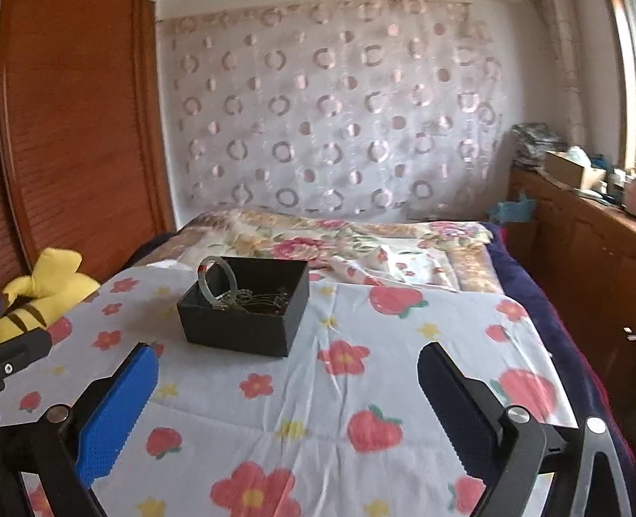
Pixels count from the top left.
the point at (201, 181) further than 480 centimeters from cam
nope
